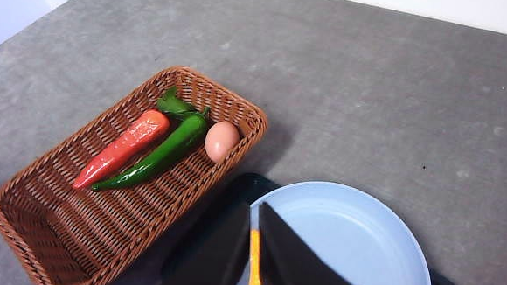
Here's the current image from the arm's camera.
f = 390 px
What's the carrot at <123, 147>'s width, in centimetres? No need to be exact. 3
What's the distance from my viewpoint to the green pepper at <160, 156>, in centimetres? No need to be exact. 48
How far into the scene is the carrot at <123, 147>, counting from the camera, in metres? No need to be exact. 0.49
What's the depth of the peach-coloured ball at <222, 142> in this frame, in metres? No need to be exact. 0.47
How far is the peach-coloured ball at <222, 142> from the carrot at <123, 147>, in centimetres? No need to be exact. 13
